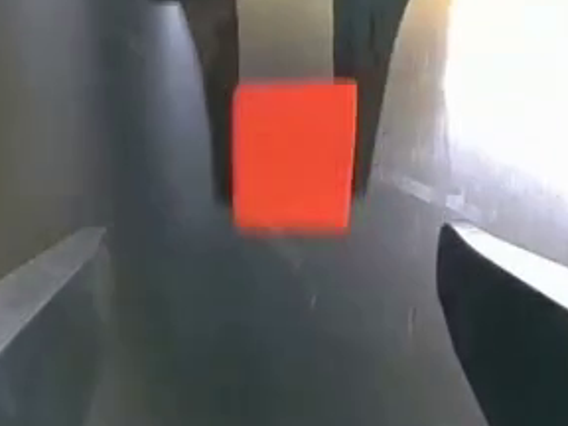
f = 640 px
The red block @ (294, 152) has a depth from the camera of 16.1 centimeters.
The red block @ (294, 152) is approximately 3.1 centimeters in width.
